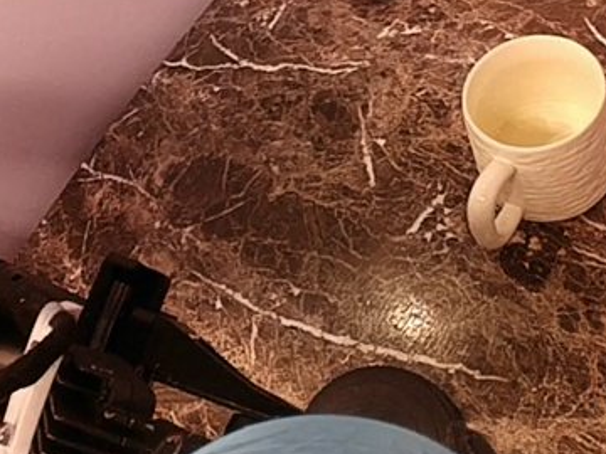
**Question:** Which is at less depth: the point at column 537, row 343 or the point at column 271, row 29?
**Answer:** Pretty sure it's the point at column 537, row 343.

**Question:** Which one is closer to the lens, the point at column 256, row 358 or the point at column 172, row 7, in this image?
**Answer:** The point at column 256, row 358 sits closer.

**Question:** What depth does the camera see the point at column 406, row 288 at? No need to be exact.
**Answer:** Roughly 398mm from the viewpoint.

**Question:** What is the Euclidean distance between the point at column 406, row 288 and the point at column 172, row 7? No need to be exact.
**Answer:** Looks like 514mm.

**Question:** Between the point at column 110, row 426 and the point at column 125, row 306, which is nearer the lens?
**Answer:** The point at column 110, row 426 sits closer.

